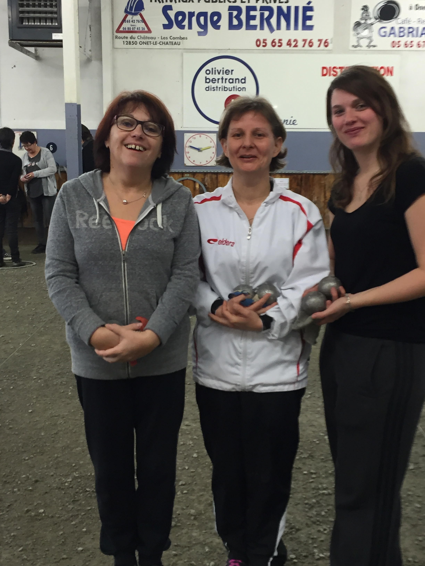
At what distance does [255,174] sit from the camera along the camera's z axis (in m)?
1.61

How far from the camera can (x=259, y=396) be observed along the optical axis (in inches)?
62.4

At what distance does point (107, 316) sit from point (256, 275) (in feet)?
1.54

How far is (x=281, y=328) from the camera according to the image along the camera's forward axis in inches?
61.3

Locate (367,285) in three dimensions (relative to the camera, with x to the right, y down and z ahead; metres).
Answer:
(0.44, 0.01, 1.44)

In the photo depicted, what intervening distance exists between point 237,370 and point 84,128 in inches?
241

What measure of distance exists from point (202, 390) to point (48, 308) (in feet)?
12.1

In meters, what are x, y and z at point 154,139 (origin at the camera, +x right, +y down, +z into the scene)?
(-0.17, -0.43, 1.52)

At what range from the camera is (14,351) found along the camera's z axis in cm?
391

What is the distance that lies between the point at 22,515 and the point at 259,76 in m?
7.50

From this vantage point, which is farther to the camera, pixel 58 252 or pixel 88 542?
pixel 88 542

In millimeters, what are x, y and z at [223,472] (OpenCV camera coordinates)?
(36, 615, 1656)

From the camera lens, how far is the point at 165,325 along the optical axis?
148cm

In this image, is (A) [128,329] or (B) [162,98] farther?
(B) [162,98]

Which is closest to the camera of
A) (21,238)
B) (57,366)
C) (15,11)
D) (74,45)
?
(57,366)

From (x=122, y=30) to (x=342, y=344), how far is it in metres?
8.05

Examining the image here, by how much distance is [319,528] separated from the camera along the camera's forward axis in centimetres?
201

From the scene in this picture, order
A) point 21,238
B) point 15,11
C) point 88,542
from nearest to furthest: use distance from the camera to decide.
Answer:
point 88,542 → point 15,11 → point 21,238

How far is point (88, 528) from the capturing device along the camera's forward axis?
6.54 feet

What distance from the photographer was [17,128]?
29.5ft

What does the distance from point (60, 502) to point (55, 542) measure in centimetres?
25

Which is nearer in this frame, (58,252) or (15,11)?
(58,252)

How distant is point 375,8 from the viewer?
7988 millimetres
